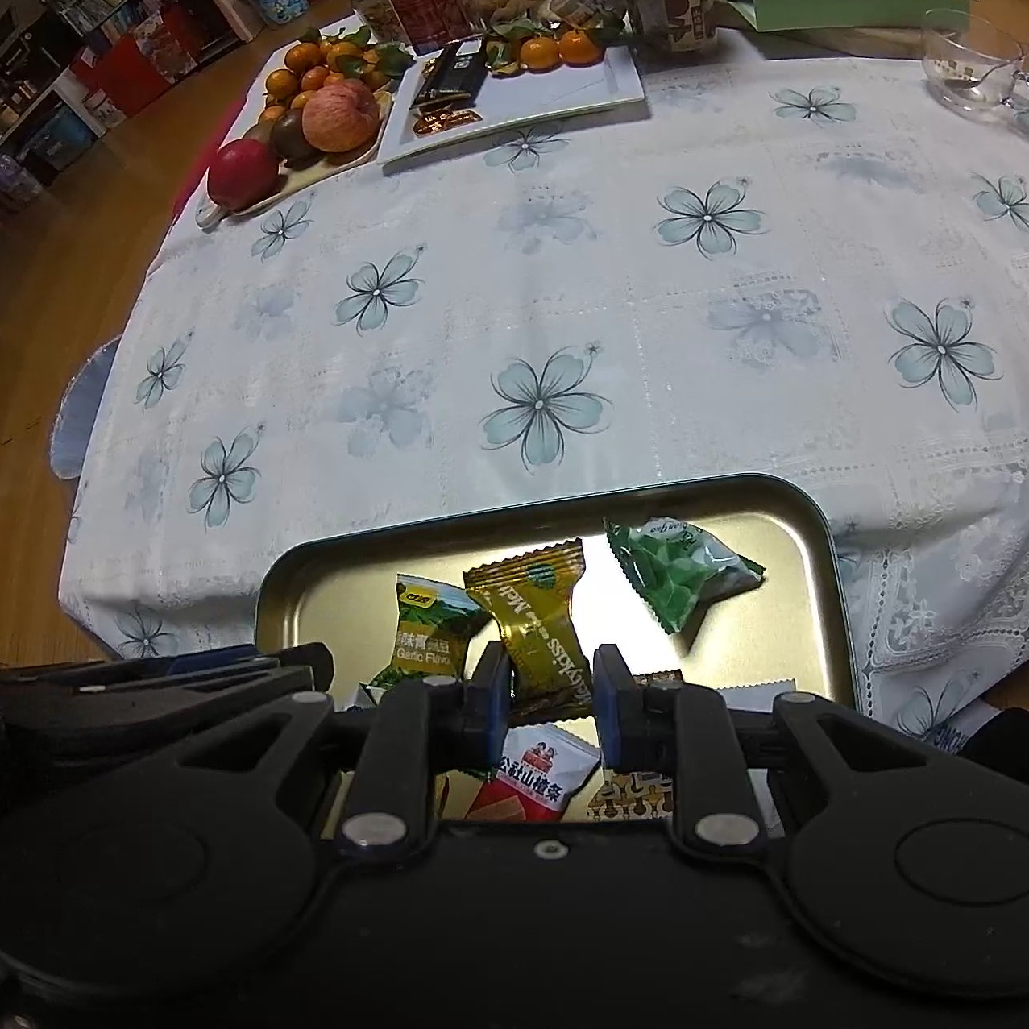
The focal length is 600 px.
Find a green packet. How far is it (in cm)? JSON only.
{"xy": [677, 578], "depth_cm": 27.3}
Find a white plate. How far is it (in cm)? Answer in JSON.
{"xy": [540, 103], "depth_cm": 46.7}
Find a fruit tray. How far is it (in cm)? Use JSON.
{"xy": [298, 135], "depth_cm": 49.4}
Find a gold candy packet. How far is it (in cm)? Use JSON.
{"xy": [540, 627], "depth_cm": 14.3}
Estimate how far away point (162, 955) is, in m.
0.032
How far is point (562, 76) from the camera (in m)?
0.478
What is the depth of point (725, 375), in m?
0.333
